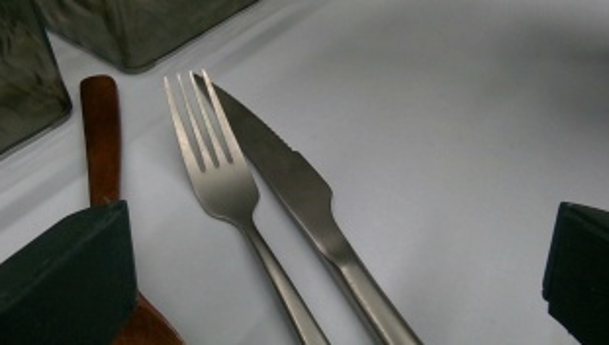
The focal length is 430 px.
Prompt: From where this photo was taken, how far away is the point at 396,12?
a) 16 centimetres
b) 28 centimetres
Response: b

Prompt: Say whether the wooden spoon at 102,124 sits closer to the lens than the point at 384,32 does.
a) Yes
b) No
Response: a

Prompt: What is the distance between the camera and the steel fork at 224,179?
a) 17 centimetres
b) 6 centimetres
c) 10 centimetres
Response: a

